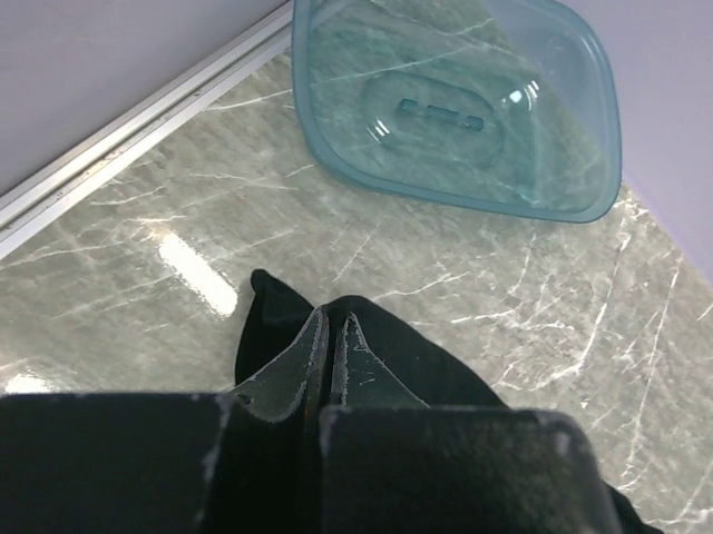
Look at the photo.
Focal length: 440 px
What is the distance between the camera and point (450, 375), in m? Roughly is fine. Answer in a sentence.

Measured from the camera, point (450, 375) is 0.39 m away.

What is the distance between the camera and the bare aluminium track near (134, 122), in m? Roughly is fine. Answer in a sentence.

Measured from the camera, the bare aluminium track near (134, 122) is 0.37 m away.

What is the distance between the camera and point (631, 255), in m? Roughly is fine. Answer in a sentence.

Measured from the camera, point (631, 255) is 0.57 m away.

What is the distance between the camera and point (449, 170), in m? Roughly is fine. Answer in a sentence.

Measured from the camera, point (449, 170) is 0.47 m away.

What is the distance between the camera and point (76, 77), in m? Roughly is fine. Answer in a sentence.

Measured from the camera, point (76, 77) is 0.30 m away.

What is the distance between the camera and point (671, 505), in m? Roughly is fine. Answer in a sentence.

Measured from the camera, point (671, 505) is 0.52 m away.

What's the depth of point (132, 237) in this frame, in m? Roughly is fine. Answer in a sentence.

The scene depth at point (132, 237) is 0.35 m.

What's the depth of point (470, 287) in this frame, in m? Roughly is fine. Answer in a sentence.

In this image, the depth of point (470, 287) is roughly 0.46 m.

